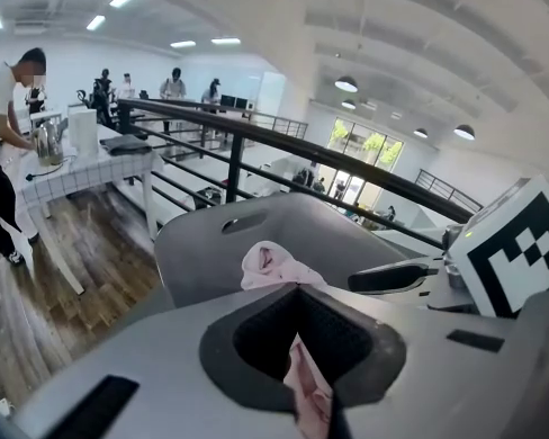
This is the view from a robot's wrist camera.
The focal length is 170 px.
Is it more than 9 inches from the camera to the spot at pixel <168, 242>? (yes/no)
no

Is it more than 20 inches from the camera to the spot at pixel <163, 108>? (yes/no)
yes

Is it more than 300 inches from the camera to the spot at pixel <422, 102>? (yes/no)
no

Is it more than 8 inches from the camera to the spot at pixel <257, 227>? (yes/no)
yes

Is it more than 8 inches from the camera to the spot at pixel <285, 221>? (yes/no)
yes

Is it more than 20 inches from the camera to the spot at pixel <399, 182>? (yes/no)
yes

